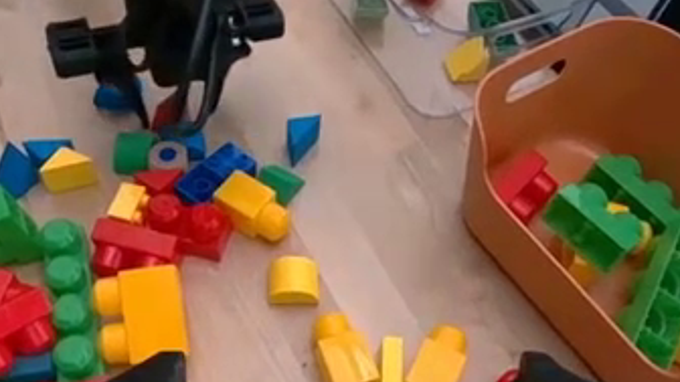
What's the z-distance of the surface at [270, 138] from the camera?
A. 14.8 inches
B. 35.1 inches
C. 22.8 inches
C.
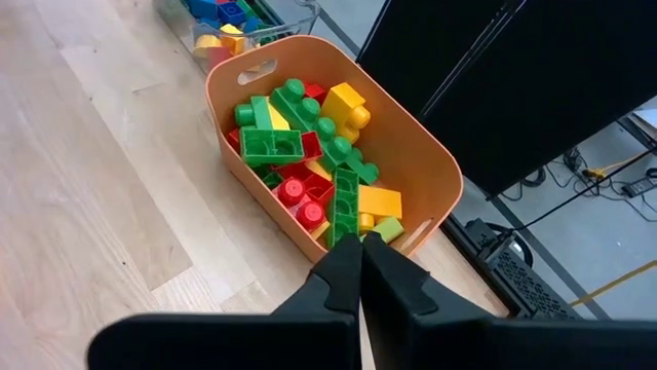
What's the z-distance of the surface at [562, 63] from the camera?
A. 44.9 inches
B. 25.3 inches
A.
